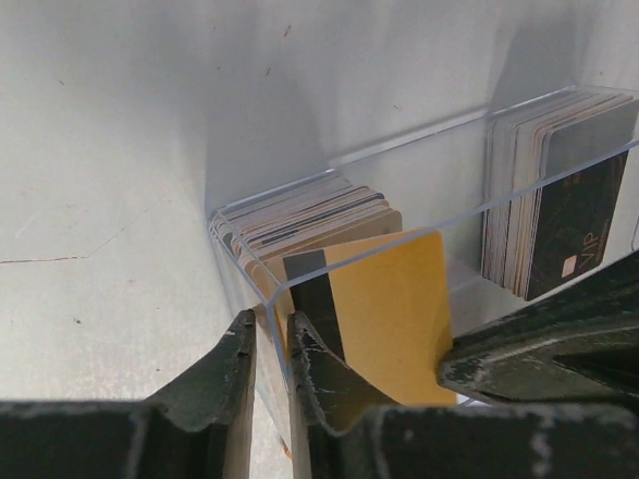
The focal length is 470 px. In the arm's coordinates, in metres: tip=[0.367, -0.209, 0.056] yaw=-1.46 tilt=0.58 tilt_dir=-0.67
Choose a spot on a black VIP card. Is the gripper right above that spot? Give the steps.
Black VIP card: pixel (577, 198)
Spot straight below the gripper: (223, 259)
Error right in the image ~ 0.157 m
Error up in the image ~ 0.013 m
Image right, in the arm's axes = (cos(yaw), sin(yaw)) = (cos(-1.46), sin(-1.46)) = (0.111, -0.994)
Image up, in the arm's axes = (-sin(yaw), cos(yaw)) = (0.994, 0.111)
Move = error right * image right + error up * image up = 0.157 * (0.111, -0.994) + 0.013 * (0.994, 0.111) = (0.030, -0.155) m
New position = tip + move = (0.367, -0.209) + (0.030, -0.155) = (0.397, -0.364) m
Distance to move = sqrt(0.030**2 + (-0.155)**2) = 0.158 m
Lined up (within 0.02 m)? 0.158 >= 0.02, so no
